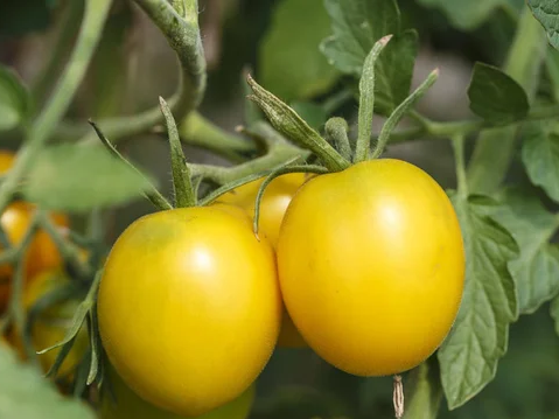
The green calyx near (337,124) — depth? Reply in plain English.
The green calyx near (337,124) sits 403 mm from the camera.
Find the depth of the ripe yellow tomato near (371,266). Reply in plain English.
The ripe yellow tomato near (371,266) sits 368 mm from the camera.
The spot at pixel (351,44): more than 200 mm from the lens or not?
Yes.
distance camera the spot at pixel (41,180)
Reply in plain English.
The range from the camera to the spot at pixel (41,180) is 328 mm.
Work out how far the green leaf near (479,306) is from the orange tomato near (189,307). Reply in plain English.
A string stretched from the green leaf near (479,306) to the orange tomato near (189,307) would measure 101 mm.
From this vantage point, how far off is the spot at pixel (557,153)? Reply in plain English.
Along the camera's viewing axis, the spot at pixel (557,153) is 456 mm out.
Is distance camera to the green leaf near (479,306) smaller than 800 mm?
Yes.
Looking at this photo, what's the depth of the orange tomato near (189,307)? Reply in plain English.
From the viewpoint of this photo, the orange tomato near (189,307) is 376 mm away.
